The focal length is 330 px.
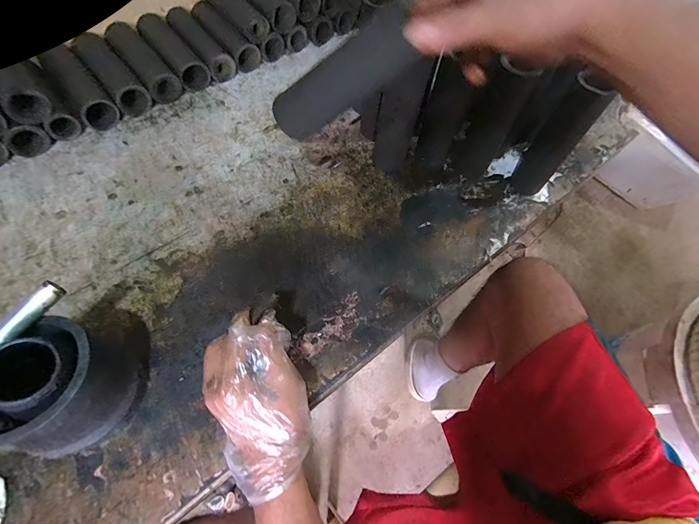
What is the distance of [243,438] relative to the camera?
11.54 inches

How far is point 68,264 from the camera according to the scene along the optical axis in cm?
44.0

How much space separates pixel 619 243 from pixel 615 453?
0.887 m

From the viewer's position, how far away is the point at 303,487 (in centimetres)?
29.8

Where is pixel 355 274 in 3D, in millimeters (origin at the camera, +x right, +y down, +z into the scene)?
(9, 18, 459)

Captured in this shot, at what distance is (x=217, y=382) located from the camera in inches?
11.66

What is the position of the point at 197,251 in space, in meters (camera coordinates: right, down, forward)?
(-0.209, -0.015, 0.459)

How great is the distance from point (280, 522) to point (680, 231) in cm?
129.3

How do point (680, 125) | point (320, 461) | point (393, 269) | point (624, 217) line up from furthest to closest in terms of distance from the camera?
1. point (624, 217)
2. point (320, 461)
3. point (393, 269)
4. point (680, 125)

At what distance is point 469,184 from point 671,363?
17.02 inches

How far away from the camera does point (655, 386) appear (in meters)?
0.555

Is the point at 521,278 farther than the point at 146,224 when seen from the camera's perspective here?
Yes

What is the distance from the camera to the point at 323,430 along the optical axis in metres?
0.848

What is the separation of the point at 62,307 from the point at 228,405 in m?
0.285

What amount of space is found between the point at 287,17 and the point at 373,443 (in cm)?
96.3

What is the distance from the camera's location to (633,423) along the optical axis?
1.337ft

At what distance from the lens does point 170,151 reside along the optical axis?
0.551 metres

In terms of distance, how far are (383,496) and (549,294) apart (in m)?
0.373

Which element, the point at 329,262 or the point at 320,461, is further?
the point at 320,461

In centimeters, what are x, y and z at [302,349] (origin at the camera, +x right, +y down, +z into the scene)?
(-5.6, 10.5, 40.0)

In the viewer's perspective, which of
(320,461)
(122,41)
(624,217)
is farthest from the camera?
(624,217)

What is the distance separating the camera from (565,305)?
0.485 meters

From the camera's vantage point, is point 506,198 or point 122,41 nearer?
point 506,198
